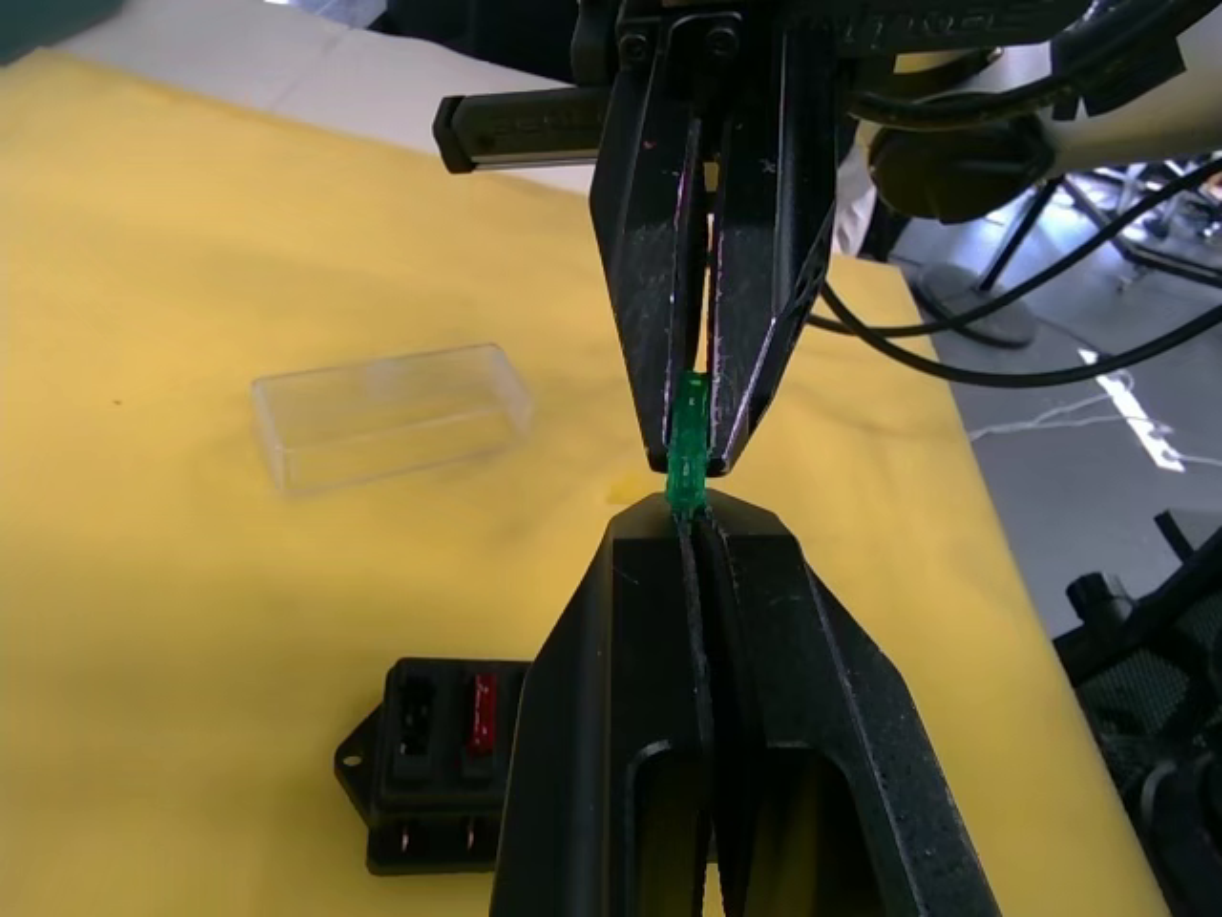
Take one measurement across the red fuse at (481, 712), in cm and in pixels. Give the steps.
Physical span ≈ 1.9 cm
Endpoints: (481, 675), (481, 755)
Span in pixels = 755 − 675 = 80 px
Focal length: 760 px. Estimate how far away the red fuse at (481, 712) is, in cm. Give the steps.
Depth = focal length × physical span / span in pixels = 760 × 1.9 / 80 = 18.1 cm
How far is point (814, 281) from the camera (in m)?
0.09
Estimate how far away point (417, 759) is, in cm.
17.2
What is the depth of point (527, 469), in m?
0.29
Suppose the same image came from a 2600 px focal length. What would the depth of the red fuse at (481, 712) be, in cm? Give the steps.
Depth = focal length × physical span / span in pixels = 2600 × 1.9 / 80 = 61.8 cm
